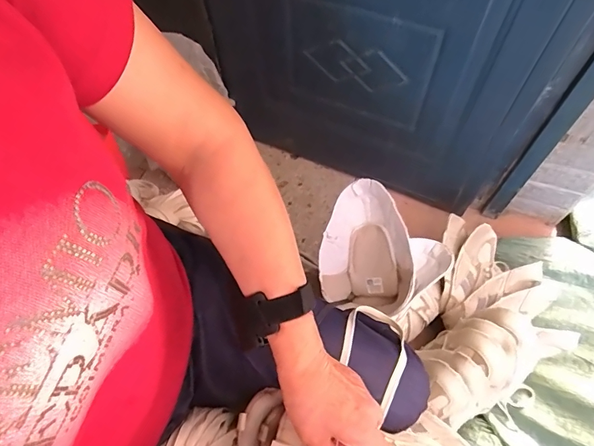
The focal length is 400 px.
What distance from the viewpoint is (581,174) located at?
2.648ft

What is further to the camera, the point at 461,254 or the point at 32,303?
the point at 461,254

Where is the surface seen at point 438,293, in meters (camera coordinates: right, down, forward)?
(0.277, 0.139, 0.791)

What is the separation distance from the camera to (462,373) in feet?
2.06

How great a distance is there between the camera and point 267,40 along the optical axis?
80.8cm

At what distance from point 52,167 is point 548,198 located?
970 mm

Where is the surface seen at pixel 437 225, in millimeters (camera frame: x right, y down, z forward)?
(350, 6, 1009)

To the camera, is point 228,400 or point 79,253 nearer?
point 79,253

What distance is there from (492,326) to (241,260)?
0.51 meters

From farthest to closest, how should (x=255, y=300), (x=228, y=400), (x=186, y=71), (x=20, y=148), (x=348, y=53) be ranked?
(x=348, y=53), (x=228, y=400), (x=255, y=300), (x=186, y=71), (x=20, y=148)

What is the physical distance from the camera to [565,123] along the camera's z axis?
2.331 ft

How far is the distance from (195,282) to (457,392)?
44.6cm

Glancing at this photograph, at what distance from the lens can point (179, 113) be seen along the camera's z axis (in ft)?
0.90

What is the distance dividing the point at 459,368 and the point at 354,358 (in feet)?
0.99

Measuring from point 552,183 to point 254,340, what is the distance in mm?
771

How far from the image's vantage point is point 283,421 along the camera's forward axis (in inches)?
15.60

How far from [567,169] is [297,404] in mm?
766

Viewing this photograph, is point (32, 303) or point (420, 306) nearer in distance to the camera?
point (32, 303)

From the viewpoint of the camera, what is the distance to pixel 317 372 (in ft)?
1.09

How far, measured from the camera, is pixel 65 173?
0.18 meters

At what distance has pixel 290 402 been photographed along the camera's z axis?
0.34 m

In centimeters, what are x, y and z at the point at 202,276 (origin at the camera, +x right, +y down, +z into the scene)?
(-10.4, 6.0, 44.9)

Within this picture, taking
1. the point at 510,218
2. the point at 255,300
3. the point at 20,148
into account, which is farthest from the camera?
the point at 510,218
